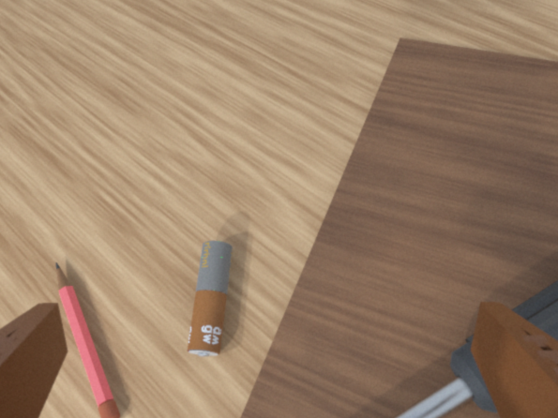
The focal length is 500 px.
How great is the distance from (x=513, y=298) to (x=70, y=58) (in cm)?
29.8

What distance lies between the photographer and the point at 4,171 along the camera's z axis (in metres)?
0.299

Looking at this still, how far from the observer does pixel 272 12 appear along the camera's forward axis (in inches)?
11.90

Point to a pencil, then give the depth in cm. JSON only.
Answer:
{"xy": [87, 351], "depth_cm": 22.8}

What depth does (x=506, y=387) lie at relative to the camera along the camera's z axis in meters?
0.101

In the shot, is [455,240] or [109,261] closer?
[455,240]

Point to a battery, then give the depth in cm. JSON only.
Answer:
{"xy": [210, 299], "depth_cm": 21.8}

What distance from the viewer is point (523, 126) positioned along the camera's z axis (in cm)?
23.1

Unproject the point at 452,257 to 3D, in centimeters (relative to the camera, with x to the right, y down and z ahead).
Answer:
(7.4, 2.1, 21.3)

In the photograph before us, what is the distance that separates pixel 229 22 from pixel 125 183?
12.0 cm

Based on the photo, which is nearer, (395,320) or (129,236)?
(395,320)

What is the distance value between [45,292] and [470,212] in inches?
8.37

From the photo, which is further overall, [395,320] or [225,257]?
[225,257]

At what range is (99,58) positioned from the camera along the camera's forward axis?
32.1cm

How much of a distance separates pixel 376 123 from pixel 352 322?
0.332 ft

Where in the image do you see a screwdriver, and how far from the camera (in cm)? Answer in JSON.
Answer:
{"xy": [469, 381], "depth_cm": 17.2}

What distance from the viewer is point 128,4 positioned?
33.7cm

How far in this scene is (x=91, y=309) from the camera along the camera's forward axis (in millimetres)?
245

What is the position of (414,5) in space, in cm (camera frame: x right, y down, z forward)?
(7.6, -11.5, 27.9)

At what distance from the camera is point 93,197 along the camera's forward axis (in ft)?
0.901
